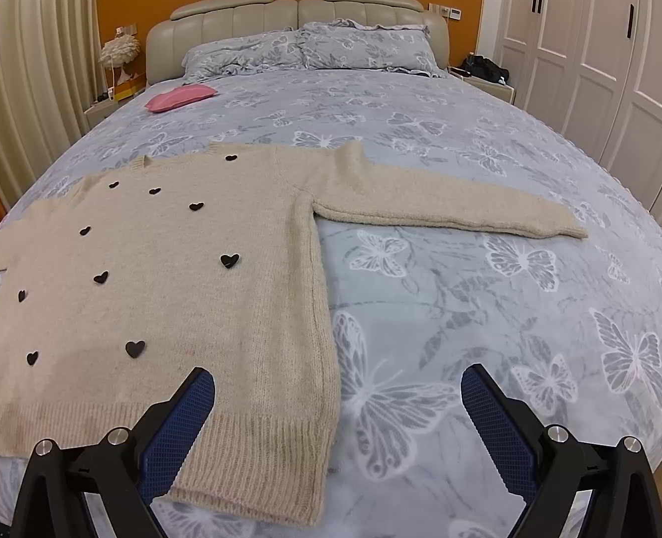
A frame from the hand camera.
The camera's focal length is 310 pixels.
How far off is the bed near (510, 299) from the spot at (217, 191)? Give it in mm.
401 mm
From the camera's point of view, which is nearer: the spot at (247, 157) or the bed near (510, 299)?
the bed near (510, 299)
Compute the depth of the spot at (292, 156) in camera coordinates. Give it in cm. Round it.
49 cm
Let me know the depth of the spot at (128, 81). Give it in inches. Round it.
53 in
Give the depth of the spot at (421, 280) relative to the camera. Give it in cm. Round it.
30 cm
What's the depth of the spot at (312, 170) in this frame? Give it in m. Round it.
0.45 m
